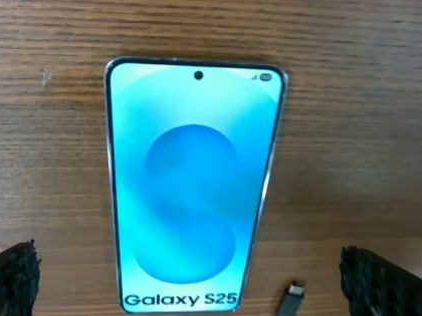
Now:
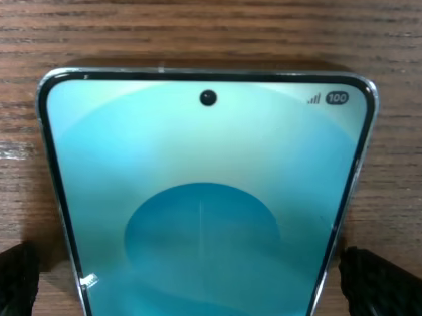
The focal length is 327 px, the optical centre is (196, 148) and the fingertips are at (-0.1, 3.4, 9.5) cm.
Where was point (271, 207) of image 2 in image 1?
[232, 140]
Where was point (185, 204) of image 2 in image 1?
[183, 138]
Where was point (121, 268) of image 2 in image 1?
[142, 183]
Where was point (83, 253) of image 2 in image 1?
[119, 173]
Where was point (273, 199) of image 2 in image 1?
[233, 135]
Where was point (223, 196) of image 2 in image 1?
[205, 133]
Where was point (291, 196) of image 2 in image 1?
[243, 134]
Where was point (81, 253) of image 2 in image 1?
[117, 171]
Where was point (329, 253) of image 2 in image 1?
[267, 172]
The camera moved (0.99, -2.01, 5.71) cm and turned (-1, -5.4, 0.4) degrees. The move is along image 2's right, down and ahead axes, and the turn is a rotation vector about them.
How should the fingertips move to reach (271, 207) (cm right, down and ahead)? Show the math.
In image 1: (232, 140)
Lens distortion: small
With the camera's turn undone = (232, 140) rotated by (1, 5.4, -0.4) degrees = (264, 134)
Disparity in y = 134 − 207 = -73 px
Pixels from centre = 134 − 148 = -14 px
Depth = (focal length × move down − pixels from centre × move ahead) ÷ disparity = (327 × (-2.01) − (-14) × 5.71) ÷ (-73) = (-657.27 − (-79.94)) ÷ (-73) = -577.33 ÷ (-73) = 7.9 cm
Right of the camera = (x − centre x) × depth ÷ focal length = (271 − 196) × 7.9 ÷ 327 = 1.8 cm
Down from the camera = (y − centre y) × depth ÷ focal length = (207 − 148) × 7.9 ÷ 327 = 1.4 cm
From the fingertips = (right, down, depth) − fingertips = (1.8, 1.4, 7.9) − (-0.1, 3.4, 9.5) = (1.9, -2.0, -1.6) cm
Is that point where the fingertips would close? no
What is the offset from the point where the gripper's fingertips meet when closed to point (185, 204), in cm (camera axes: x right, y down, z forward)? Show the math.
In image 1: (183, 138)
Lens distortion: small
With the camera's turn undone = (183, 138) rotated by (1, 5.4, -0.4) degrees = (214, 132)
Disparity in y = 132 − 204 = -72 px
Pixels from centre = 132 − 148 = -16 px
Depth = (focal length × move down − pixels from centre × move ahead) ÷ disparity = (327 × (-2.01) − (-16) × 5.71) ÷ (-72) = (-657.27 − (-91.36)) ÷ (-72) = -565.91 ÷ (-72) = 7.9 cm
Right of the camera = (x − centre x) × depth ÷ focal length = (185 − 196) × 7.9 ÷ 327 = -0.3 cm
Down from the camera = (y − centre y) × depth ÷ focal length = (204 − 148) × 7.9 ÷ 327 = 1.4 cm
From the fingertips = (right, down, depth) − fingertips = (-0.3, 1.4, 7.9) − (-0.1, 3.4, 9.5) = (-0.2, -2.0, -1.6) cm
Is that point where the fingertips would close? no
